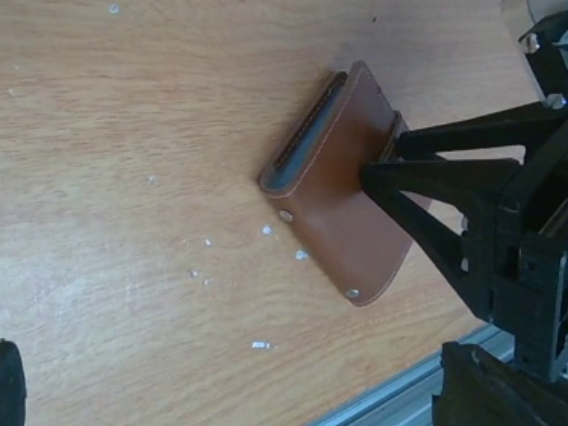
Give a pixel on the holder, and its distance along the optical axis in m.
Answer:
(344,191), 0.272 m

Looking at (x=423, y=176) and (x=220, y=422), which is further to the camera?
(x=220, y=422)

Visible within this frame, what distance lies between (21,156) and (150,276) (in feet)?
0.228

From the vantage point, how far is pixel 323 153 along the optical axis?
25.6cm

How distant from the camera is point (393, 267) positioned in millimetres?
316

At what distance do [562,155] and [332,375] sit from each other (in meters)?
0.173

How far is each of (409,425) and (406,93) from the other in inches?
8.71

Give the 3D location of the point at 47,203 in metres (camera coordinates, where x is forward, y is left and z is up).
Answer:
(0.184, 0.076, 0.003)

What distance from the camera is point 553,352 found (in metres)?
0.210

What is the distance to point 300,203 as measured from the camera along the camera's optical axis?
9.97 inches

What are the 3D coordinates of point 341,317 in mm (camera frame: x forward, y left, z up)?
(322, -29, -54)

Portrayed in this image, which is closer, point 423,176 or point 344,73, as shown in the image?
point 423,176

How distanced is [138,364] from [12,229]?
7.8 cm

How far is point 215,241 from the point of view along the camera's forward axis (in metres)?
0.243

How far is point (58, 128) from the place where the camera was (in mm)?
181

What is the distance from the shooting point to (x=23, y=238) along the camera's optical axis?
0.181m

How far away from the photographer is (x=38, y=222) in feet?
0.601

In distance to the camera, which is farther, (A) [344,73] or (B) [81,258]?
(A) [344,73]
